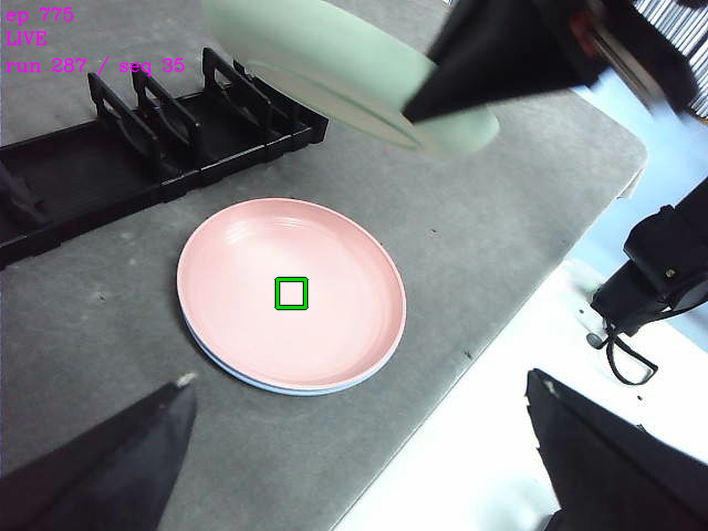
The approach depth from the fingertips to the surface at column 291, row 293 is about 32.2 cm.
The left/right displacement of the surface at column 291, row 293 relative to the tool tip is 6.7 cm left.
